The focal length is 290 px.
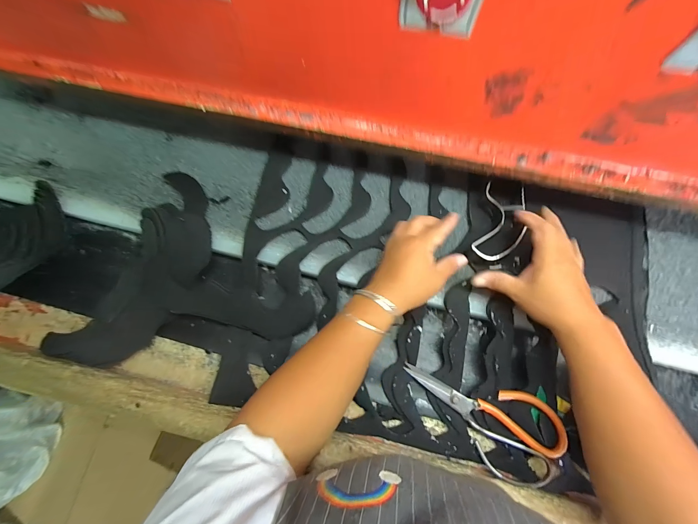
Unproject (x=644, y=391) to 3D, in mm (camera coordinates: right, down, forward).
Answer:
(274, 120, 274)

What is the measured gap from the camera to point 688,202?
344 mm

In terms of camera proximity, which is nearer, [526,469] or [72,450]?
[526,469]

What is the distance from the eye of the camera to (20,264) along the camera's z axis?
1.470ft

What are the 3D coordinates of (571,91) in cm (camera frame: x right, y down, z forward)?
(20.7, -16.0, 27.5)

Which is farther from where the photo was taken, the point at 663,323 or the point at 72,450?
the point at 72,450

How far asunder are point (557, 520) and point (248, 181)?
0.58 m

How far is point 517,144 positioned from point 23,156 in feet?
2.44

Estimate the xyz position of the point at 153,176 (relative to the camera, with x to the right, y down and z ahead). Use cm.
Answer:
(-31.3, -13.7, 47.2)

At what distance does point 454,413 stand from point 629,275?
0.30 metres

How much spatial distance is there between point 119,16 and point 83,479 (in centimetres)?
156.5

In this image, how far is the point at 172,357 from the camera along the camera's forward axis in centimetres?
41.8

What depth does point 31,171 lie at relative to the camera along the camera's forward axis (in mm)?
461

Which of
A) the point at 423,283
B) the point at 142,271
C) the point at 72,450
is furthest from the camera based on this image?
the point at 72,450

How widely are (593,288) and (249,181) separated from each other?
52.4cm

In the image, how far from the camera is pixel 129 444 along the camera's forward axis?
1.23 m

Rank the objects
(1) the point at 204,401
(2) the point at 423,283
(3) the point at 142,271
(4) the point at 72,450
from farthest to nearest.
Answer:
(4) the point at 72,450 → (3) the point at 142,271 → (1) the point at 204,401 → (2) the point at 423,283

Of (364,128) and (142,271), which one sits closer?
(364,128)

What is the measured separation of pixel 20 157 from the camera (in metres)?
0.48

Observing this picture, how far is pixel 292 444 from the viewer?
0.28 meters

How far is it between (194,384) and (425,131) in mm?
455

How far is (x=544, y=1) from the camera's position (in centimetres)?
21.4

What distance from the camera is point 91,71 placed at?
0.40 metres
